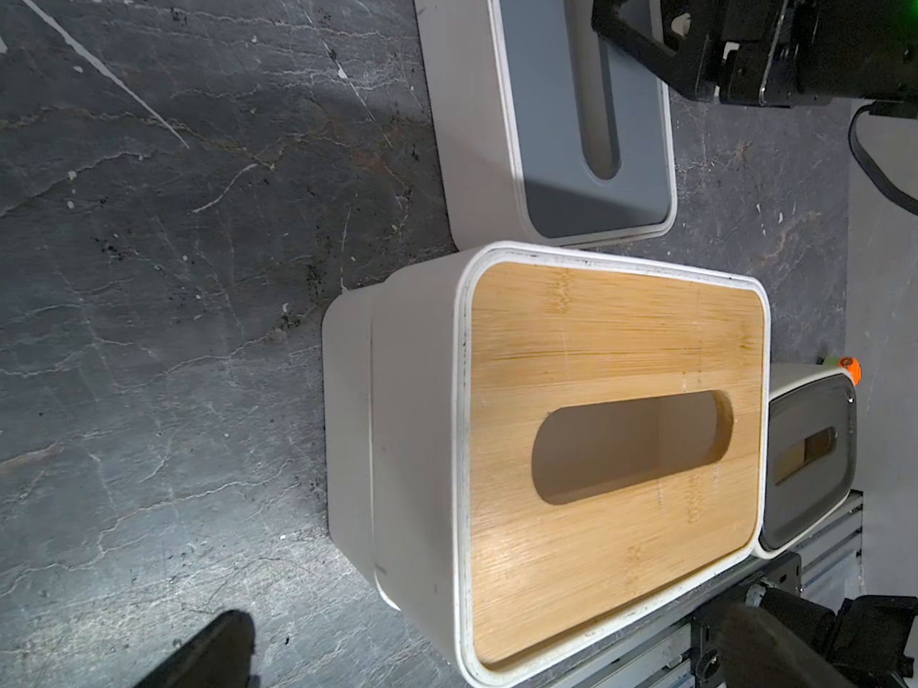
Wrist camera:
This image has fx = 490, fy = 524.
To get the bamboo-lidded box at (609,344) more centred, should the arm rotate the camera a bit right? Answer: Yes
Does a leftward nudge carry the brown-lidded box at (623,547) toward the centre or away from the centre of the image? Answer: Toward the centre
